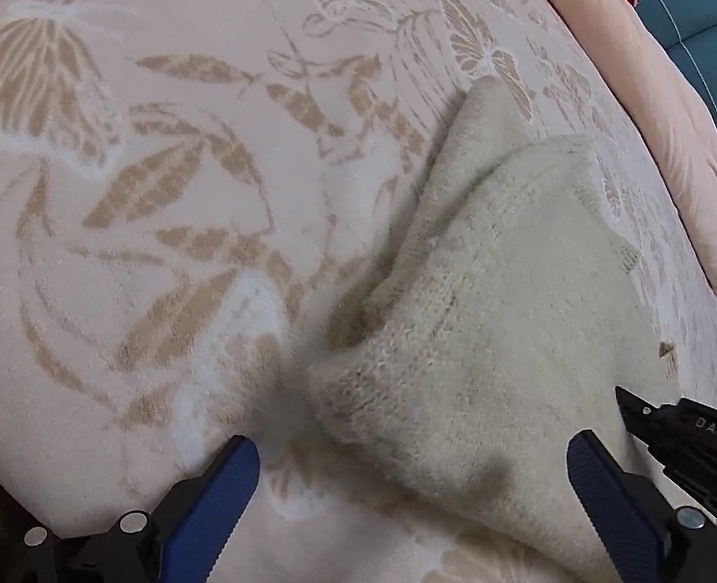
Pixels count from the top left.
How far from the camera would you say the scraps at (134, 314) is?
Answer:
I can't find the scraps in this picture.
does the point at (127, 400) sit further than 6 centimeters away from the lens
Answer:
yes
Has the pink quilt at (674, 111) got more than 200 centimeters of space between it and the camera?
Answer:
no
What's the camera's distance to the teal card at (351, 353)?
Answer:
There isn't a teal card in this view.
